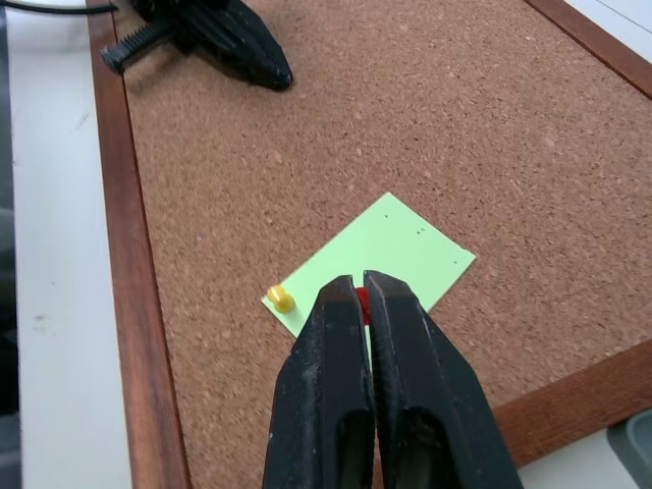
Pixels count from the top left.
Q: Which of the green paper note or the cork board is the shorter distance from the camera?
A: The green paper note
